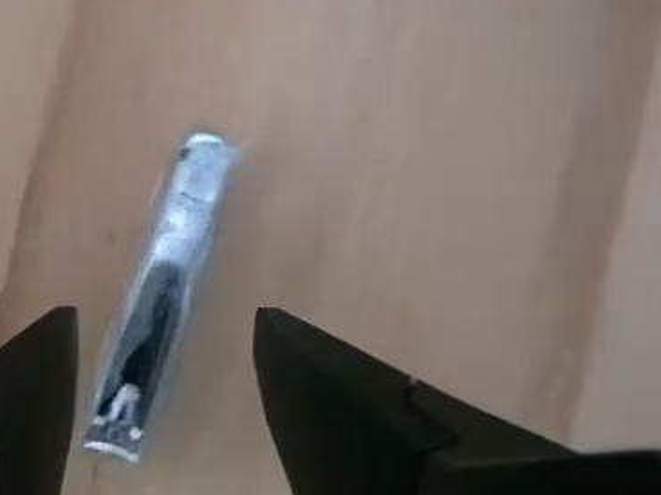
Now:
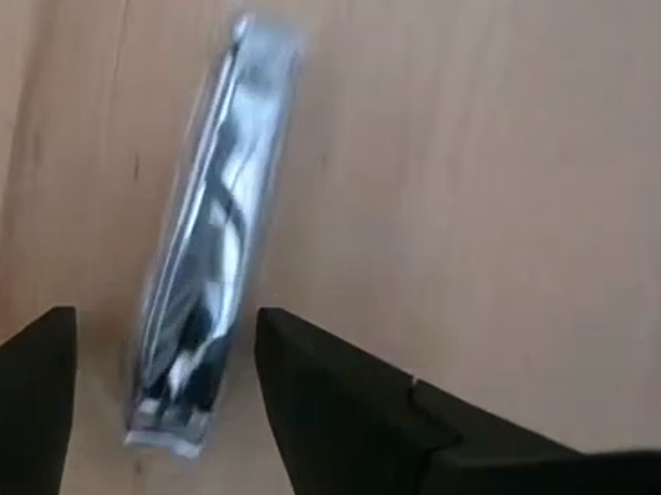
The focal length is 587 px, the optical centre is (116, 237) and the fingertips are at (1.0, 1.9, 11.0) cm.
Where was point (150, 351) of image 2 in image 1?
[106, 378]
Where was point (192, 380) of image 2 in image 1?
[133, 402]
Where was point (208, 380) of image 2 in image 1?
[144, 404]
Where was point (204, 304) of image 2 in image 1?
[150, 342]
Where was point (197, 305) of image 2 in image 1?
[144, 343]
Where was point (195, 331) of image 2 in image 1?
[140, 364]
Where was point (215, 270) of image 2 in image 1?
[160, 318]
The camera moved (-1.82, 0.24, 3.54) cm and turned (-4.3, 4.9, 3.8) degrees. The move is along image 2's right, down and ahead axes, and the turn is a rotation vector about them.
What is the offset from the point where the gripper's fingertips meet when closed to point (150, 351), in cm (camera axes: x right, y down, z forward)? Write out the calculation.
In image 1: (106, 378)
Lens distortion: small
Corrected for the turn = (106, 378) rotated by (4.3, -4.9, -3.8) degrees = (64, 335)
Parallax in x = 64 − 150 = -86 px
Pixels from centre = 64 − 116 = -52 px
Depth = (focal length × move right − pixels from centre × move ahead) ÷ parallax = (587 × (-1.82) − (-52) × 3.54) ÷ (-86) = (-1068.34 − (-184.08)) ÷ (-86) = -884.26 ÷ (-86) = 10.3 cm
Right of the camera = (x − centre x) × depth ÷ focal length = (150 − 116) × 10.3 ÷ 587 = 0.6 cm
Down from the camera = (y − centre y) × depth ÷ focal length = (351 − 237) × 10.3 ÷ 587 = 2.0 cm
From the fingertips = (right, down, depth) − fingertips = (0.6, 2.0, 10.3) − (1.0, 1.9, 11.0) = (-0.4, 0.1, -0.7) cm
Is that point where the fingertips would close? yes
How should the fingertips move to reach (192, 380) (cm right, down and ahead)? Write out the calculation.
In image 1: (133, 402)
Lens distortion: small
Corrected for the turn = (133, 402) rotated by (4.3, -4.9, -3.8) degrees = (92, 356)
Parallax in x = 92 − 192 = -100 px
Pixels from centre = 92 − 116 = -24 px
Depth = (focal length × move right − pixels from centre × move ahead) ÷ parallax = (587 × (-1.82) − (-24) × 3.54) ÷ (-100) = (-1068.34 − (-84.96)) ÷ (-100) = -983.38 ÷ (-100) = 9.8 cm
Right of the camera = (x − centre x) × depth ÷ focal length = (192 − 116) × 9.8 ÷ 587 = 1.3 cm
Down from the camera = (y − centre y) × depth ÷ focal length = (380 − 237) × 9.8 ÷ 587 = 2.4 cm
From the fingertips = (right, down, depth) − fingertips = (1.3, 2.4, 9.8) − (1.0, 1.9, 11.0) = (0.3, 0.5, -1.2) cm
Is that point where the fingertips would close? yes
